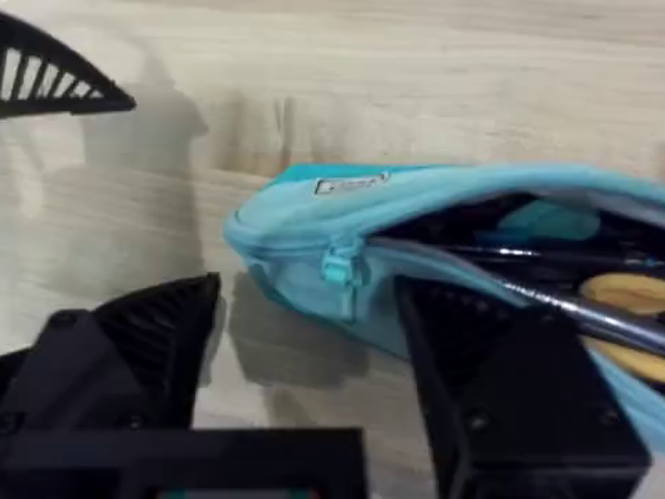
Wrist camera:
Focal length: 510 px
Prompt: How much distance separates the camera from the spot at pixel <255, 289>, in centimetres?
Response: Roughly 28.5 cm from the viewpoint.

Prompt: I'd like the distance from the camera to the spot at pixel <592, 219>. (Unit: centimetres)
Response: 21.9 cm, roughly.

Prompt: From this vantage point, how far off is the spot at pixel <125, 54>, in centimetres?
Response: It's about 29.9 cm away.

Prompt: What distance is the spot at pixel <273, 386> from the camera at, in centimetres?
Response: Approximately 28.2 cm.

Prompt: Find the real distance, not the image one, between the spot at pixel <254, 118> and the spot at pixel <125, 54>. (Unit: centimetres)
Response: Straight line: 9.3 cm.

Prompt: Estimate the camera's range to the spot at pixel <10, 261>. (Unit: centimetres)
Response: Maybe 31.2 cm.

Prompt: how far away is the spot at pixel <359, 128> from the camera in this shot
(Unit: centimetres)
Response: It's 27.5 cm away.

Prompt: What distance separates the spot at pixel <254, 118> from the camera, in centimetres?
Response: Maybe 28.5 cm.

